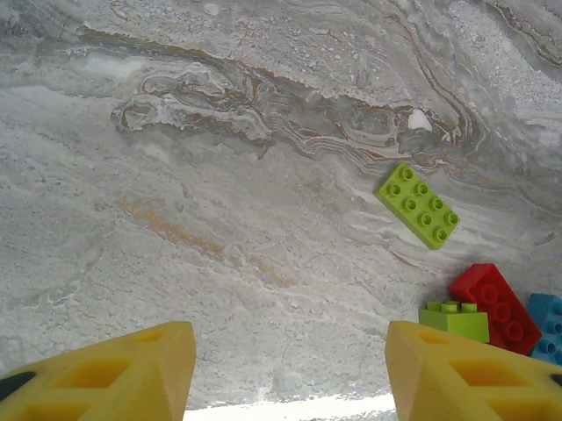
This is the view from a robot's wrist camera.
Trimming one side off the image so that the red brick located at <496, 308> is cut out, which side goes, the right or left?

right

To get farther from the small lime brick located at <454, 319>, which way should the gripper slide sideways in the camera's view, left or right?

left

Would the small lime brick located at <454, 319> survive a crop that discards everything to the right of the gripper?

no

